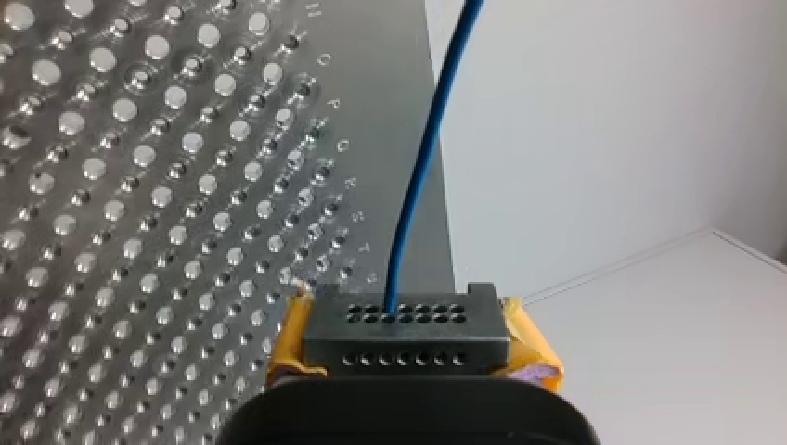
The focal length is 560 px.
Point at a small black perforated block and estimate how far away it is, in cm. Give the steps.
Location: (444, 334)
Edges: (307, 329), (505, 329)
Apparent size = 505 - 307 = 198 px
Real size ≈ 4.0 cm
Depth = focal length * real size / apparent size = 560 * 4.0 / 198 = 11.3 cm
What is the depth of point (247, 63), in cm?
22.9
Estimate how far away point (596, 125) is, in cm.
115.8
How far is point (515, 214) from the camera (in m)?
1.20
